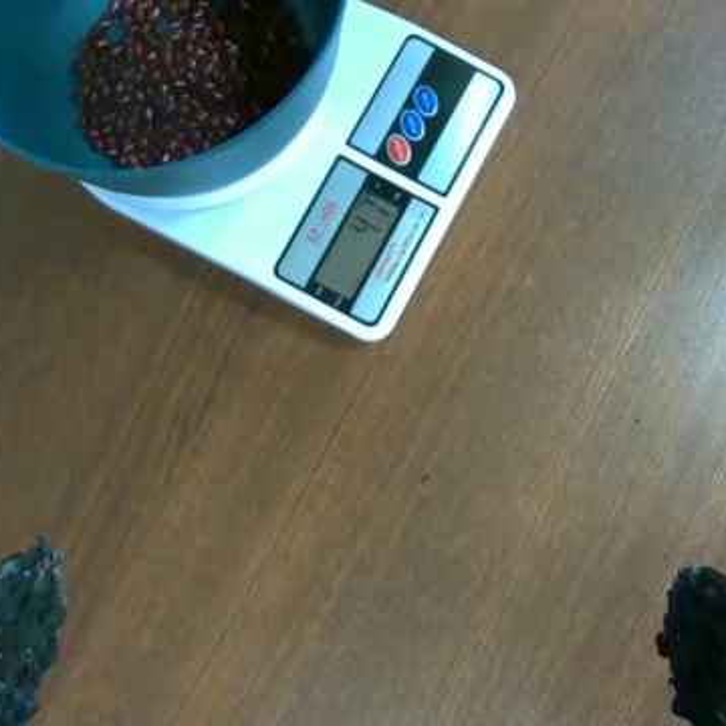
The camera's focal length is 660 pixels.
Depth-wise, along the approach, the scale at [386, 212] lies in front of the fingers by 10 inches.
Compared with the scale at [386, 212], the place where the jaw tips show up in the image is lower.
